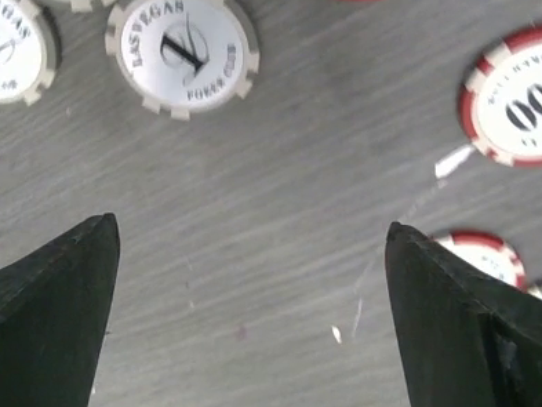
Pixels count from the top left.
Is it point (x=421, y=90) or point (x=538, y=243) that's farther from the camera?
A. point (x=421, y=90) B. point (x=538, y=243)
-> B
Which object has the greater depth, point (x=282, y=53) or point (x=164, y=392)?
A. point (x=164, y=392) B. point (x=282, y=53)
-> A
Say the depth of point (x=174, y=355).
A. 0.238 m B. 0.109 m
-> A
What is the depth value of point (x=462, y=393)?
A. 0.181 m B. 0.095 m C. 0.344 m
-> B
